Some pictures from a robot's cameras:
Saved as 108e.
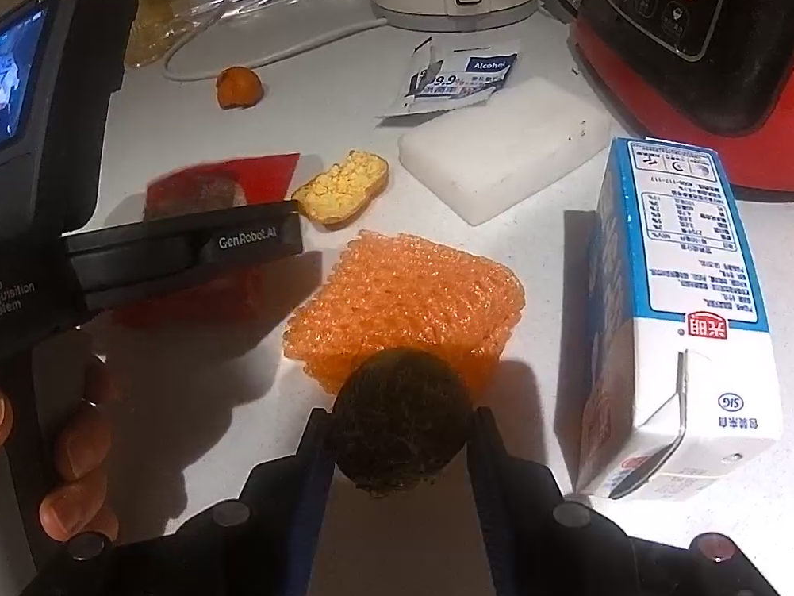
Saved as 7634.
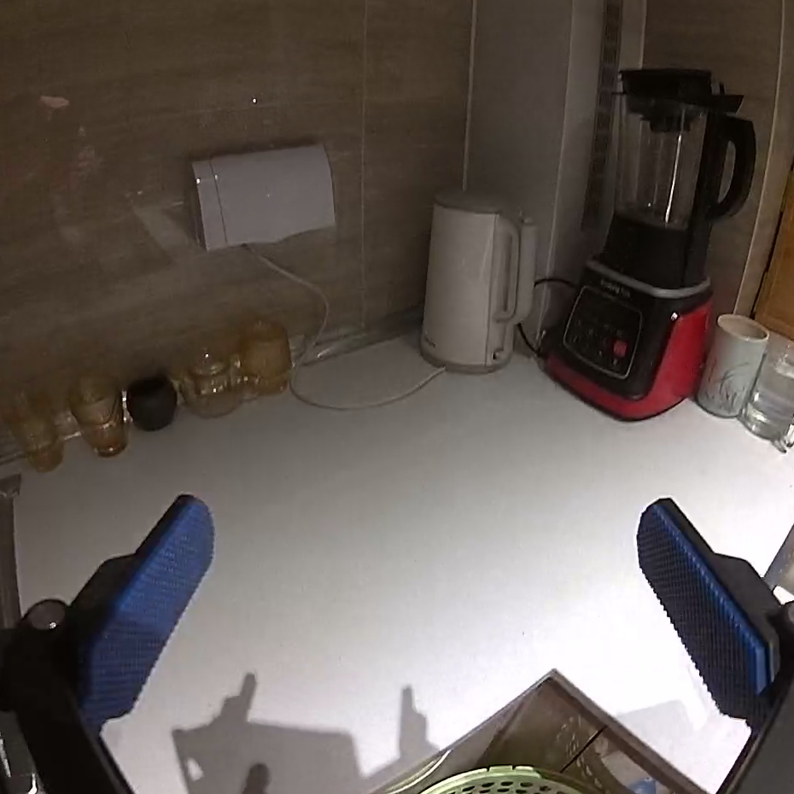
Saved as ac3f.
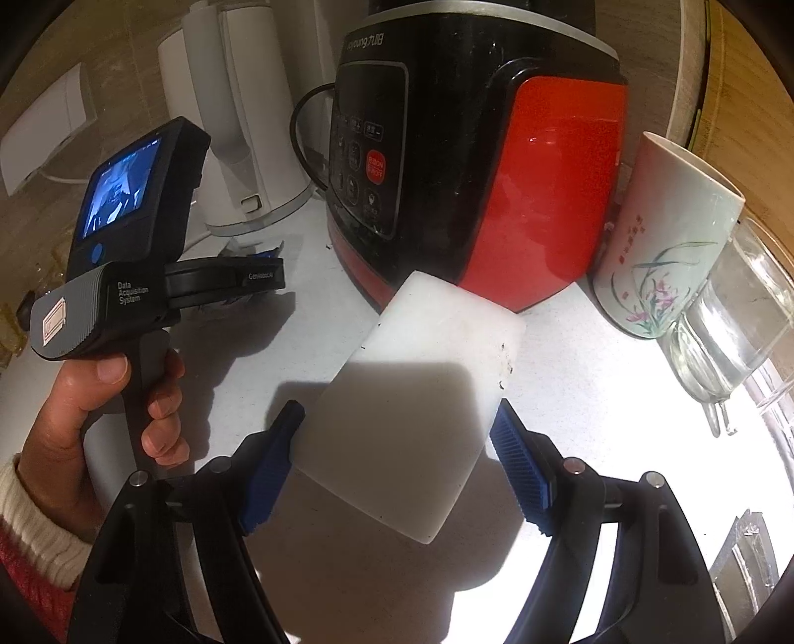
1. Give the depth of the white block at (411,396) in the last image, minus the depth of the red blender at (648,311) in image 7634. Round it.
-55 centimeters.
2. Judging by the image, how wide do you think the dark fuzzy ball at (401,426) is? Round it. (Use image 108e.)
~4 centimeters.
